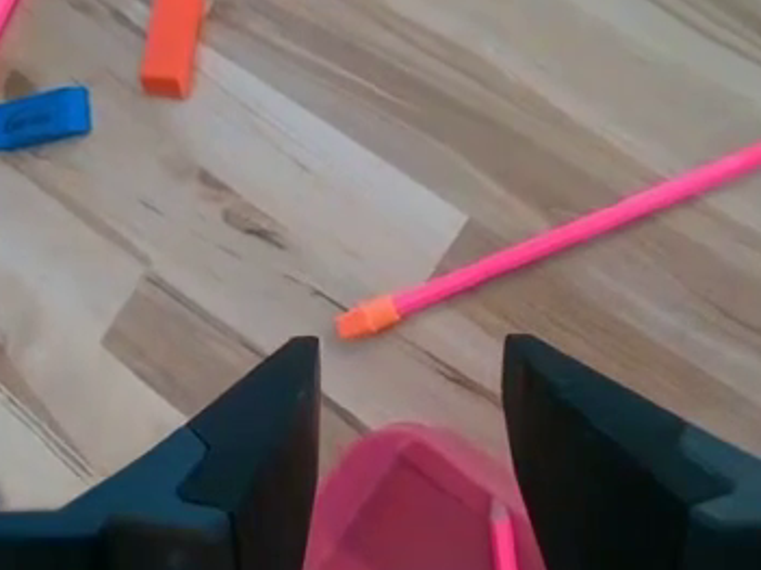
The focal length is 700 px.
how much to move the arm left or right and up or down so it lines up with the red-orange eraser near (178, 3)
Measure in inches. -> 3 left, 2 up
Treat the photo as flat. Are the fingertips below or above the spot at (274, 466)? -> above
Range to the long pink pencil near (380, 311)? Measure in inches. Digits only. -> 10
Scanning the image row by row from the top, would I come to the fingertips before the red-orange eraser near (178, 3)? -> no
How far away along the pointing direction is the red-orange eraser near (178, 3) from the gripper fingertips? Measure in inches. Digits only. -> 9
